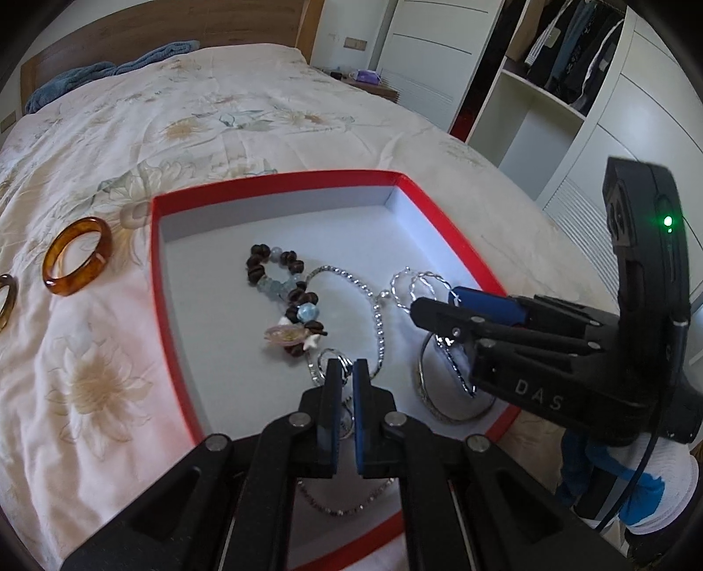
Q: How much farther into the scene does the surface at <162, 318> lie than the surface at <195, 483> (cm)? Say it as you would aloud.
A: five centimetres
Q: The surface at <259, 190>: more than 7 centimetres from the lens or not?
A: yes
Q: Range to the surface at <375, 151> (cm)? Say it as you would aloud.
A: twenty-nine centimetres
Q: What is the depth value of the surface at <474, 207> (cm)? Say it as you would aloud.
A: twenty-seven centimetres
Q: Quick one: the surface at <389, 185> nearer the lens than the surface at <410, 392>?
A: no
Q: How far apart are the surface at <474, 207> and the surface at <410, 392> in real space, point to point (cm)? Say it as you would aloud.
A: twenty-three centimetres
